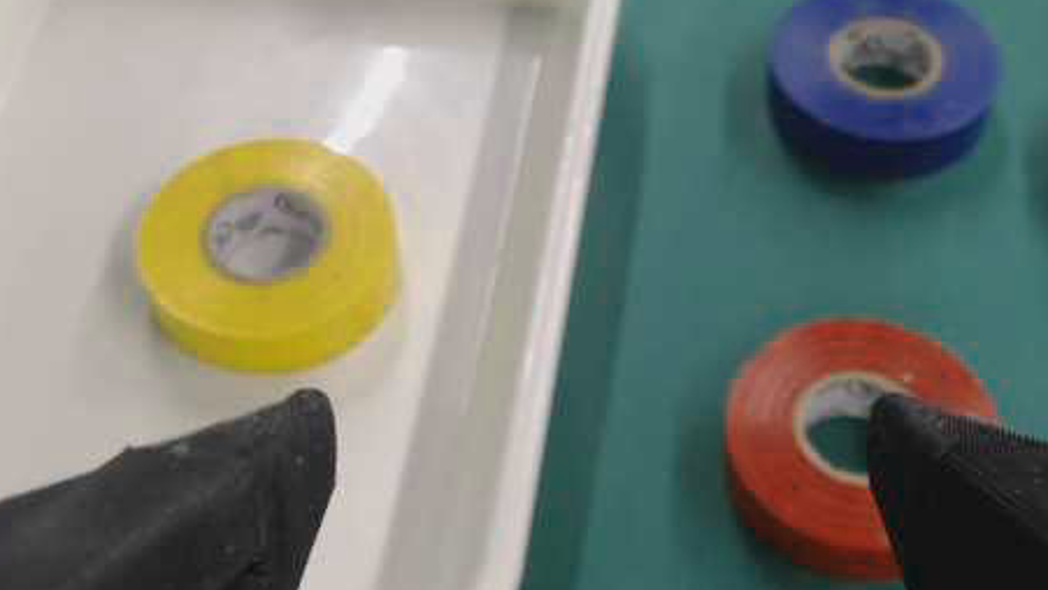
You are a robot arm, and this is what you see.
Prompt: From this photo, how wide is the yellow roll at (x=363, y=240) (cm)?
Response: 7.3 centimetres

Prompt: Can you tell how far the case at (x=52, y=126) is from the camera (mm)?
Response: 485 millimetres

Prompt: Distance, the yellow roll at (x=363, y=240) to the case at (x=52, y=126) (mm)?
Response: 132 millimetres

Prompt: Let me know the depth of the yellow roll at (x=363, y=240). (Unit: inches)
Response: 16.8 inches

